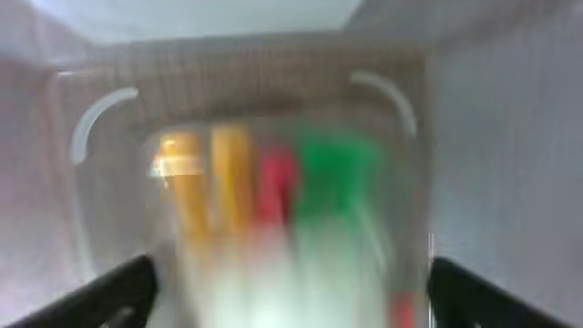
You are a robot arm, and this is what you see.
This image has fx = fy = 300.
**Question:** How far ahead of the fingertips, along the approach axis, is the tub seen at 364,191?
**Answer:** 0.050 m

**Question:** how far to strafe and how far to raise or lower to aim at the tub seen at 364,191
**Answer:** right: 0.036 m, up: 0.001 m

